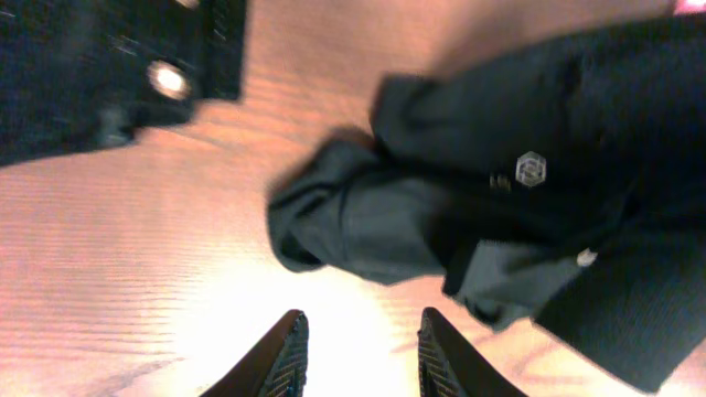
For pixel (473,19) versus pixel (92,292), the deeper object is pixel (473,19).
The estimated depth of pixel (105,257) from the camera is 299 mm.
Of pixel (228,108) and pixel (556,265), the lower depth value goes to pixel (556,265).
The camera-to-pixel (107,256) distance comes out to 299 mm.
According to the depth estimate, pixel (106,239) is 299 mm from the camera.
